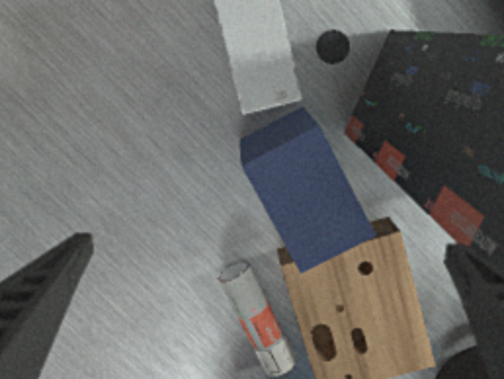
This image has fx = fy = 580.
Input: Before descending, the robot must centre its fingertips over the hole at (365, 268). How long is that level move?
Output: roughly 11.1 cm
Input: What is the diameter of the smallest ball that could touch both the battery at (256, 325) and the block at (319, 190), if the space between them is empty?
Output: roughly 3.1 cm
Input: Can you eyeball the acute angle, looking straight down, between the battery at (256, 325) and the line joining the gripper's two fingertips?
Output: roughly 64°
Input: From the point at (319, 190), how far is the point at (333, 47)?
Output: roughly 9.3 cm
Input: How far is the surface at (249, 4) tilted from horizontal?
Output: roughly 0°
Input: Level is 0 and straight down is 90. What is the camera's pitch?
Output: roughly 73°
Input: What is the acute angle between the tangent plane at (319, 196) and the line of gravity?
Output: roughly 90°
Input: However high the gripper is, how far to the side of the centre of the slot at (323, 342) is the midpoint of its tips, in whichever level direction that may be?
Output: roughly 14.2 cm
